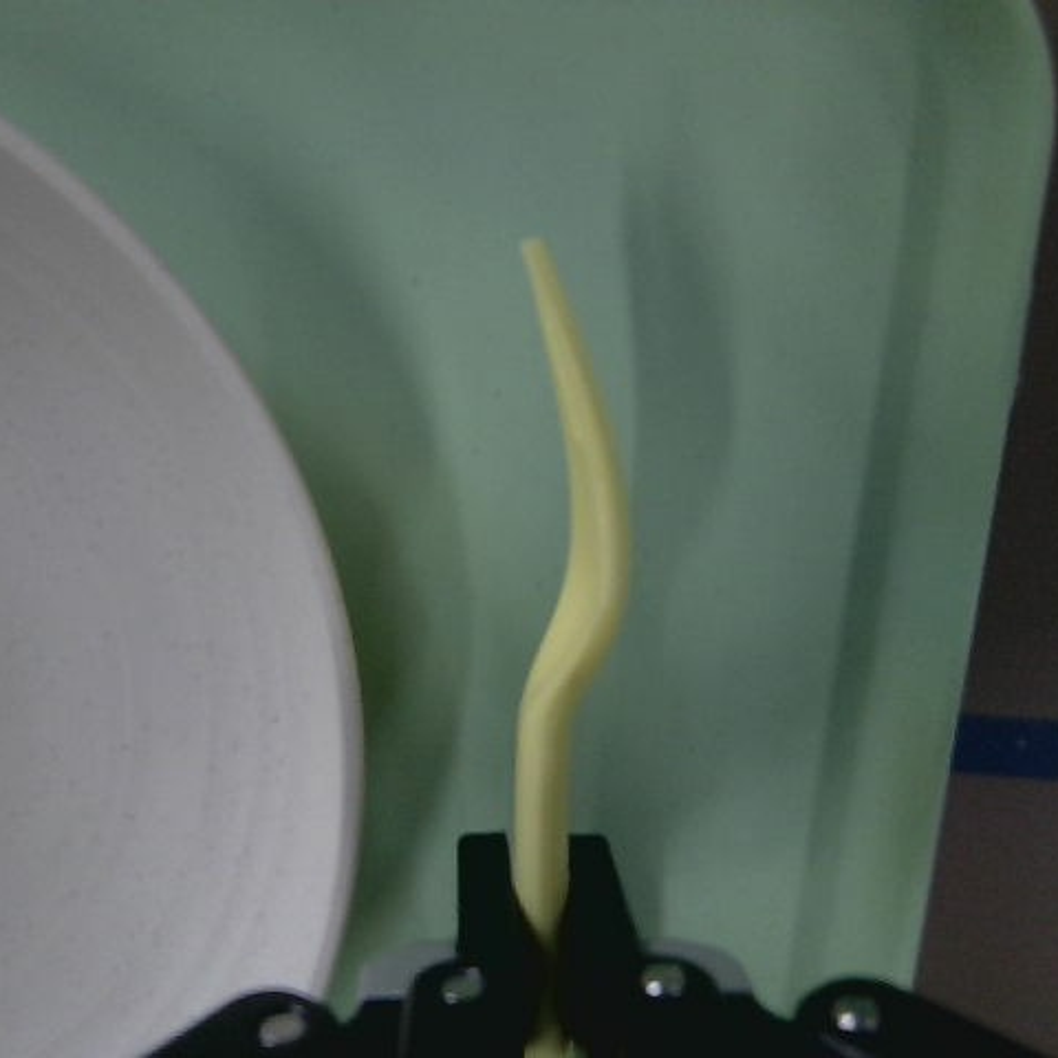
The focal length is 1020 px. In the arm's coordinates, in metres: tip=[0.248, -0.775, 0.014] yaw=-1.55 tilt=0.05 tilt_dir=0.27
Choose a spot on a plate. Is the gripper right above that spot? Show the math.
Plate: at (71, 787)
Spot straight below the gripper: (532, 900)
Error right in the picture ≈ -0.073 m
Error up in the picture ≈ 0.019 m
Picture right, in the arm's axes = (cos(yaw), sin(yaw)) = (cos(-1.55), sin(-1.55)) = (0.021, -1.000)
Picture up, in the arm's axes = (-sin(yaw), cos(yaw)) = (1.000, 0.021)
Move = error right · picture right + error up · picture up = -0.073 · (0.021, -1.000) + 0.019 · (1.000, 0.021) = (0.017, 0.073) m
New position = tip + move = (0.248, -0.775) + (0.017, 0.073) = (0.265, -0.702) m
Length of the move = √(0.017² + 0.073²) = 0.075 m
Lined up (within 0.02 m)? 0.075 ≥ 0.02, so no
